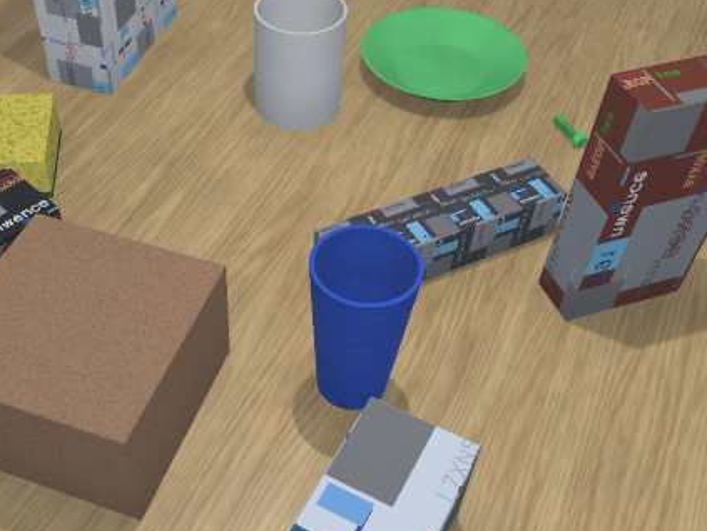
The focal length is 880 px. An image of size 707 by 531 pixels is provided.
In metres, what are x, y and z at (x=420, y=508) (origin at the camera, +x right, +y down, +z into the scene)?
(0.033, 0.122, 0.438)

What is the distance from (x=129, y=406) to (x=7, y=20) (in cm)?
55.8

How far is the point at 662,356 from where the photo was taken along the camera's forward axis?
0.624 metres

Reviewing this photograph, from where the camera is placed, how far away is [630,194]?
56.0 centimetres

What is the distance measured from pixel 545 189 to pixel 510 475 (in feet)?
0.752

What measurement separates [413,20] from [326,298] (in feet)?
1.517

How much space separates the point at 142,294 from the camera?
51.4 centimetres

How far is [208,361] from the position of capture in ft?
1.808

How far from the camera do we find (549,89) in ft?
2.748

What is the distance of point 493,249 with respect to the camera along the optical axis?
0.675 meters

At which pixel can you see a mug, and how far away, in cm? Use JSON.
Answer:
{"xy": [296, 59], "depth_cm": 72.1}

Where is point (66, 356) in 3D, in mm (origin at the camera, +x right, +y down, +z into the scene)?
(-161, 51, 477)

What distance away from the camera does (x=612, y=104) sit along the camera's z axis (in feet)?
1.774

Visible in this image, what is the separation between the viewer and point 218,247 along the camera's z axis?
2.181ft
